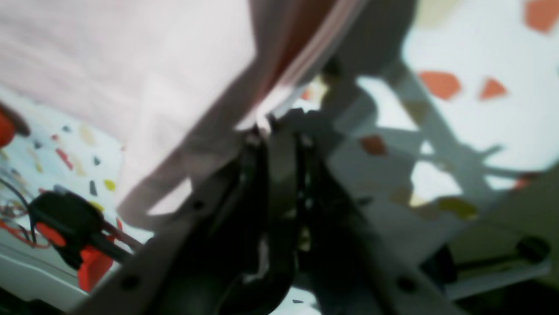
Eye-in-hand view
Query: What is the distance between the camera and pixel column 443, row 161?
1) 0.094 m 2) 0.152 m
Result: 1
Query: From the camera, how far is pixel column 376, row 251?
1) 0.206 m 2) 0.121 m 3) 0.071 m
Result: 3
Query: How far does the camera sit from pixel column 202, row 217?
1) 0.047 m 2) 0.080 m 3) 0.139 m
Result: 2
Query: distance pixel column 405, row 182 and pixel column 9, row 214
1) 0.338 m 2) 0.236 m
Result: 1
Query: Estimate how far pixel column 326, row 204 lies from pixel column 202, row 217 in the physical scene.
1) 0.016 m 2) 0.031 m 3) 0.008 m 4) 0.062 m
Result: 2
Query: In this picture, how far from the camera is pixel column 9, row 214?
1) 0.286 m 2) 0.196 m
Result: 1
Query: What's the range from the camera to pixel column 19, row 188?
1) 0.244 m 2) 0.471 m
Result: 1
